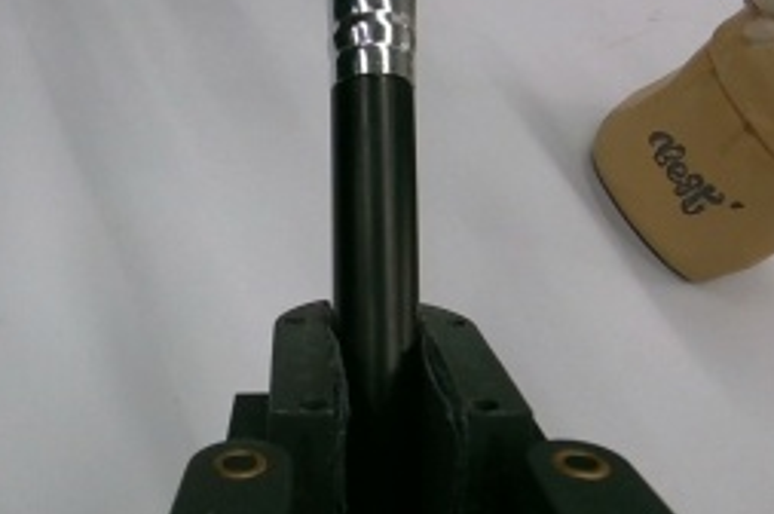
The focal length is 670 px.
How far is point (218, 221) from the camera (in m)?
0.21
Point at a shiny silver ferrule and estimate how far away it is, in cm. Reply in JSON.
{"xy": [387, 26], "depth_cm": 7.9}
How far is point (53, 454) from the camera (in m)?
0.17
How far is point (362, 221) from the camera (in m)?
0.08
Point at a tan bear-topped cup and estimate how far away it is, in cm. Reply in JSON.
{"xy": [741, 157], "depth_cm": 21.2}
